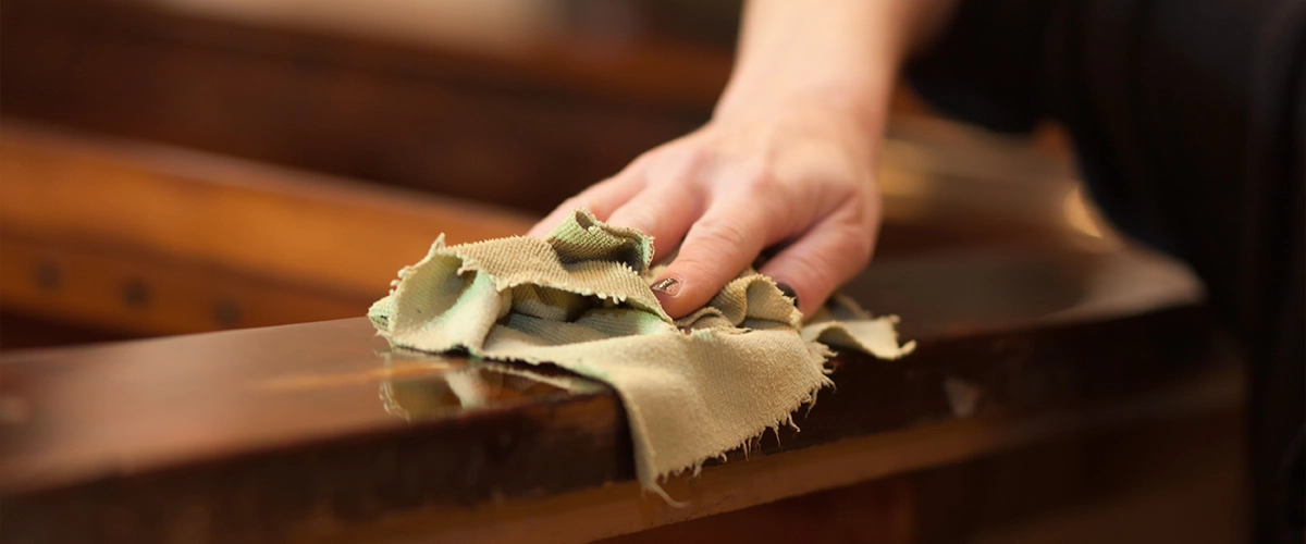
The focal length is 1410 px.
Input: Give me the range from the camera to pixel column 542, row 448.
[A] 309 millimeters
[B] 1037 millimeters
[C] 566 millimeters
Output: C
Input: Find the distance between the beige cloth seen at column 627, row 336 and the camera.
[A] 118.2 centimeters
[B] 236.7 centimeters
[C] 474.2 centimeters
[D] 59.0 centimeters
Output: D
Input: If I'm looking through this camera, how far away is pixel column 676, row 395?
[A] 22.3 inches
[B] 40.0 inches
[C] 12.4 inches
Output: A
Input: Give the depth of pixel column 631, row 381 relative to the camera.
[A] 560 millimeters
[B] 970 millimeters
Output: A
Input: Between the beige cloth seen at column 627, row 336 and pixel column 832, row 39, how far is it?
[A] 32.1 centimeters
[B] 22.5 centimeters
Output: A
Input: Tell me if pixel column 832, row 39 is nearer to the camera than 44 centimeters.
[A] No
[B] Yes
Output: A
